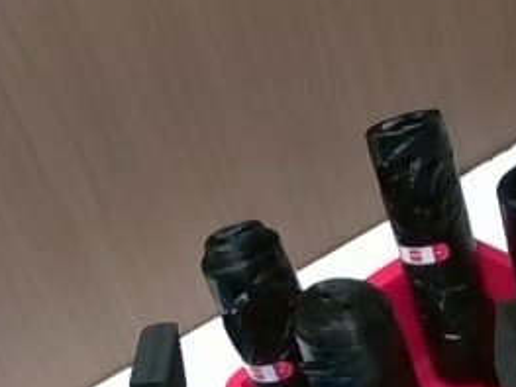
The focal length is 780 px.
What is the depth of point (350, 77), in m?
0.624
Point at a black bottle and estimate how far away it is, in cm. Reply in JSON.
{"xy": [411, 148], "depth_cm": 42.6}
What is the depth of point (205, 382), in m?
0.544
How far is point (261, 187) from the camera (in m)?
0.606
